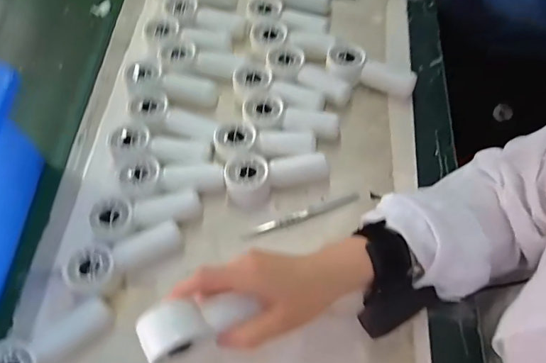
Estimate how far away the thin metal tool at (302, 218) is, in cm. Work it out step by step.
Edges: (246, 237), (358, 195)
Physical span across the line of sight ≈ 12.8 cm
Span in pixels = √((358 - 246)² + (237 - 195)²) = 120 px
Focal length ≈ 420 px
Distance = focal length · physical span / span in pixels = 420 · 12.8 / 120 = 44.8 cm
